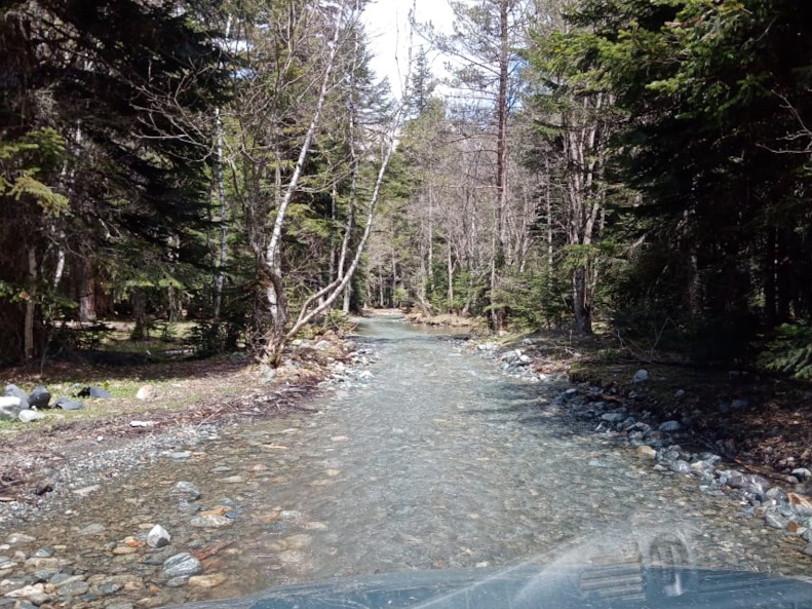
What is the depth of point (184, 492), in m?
6.50
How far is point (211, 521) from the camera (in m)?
5.71
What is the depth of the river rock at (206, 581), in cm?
452.7
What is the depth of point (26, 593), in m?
4.23
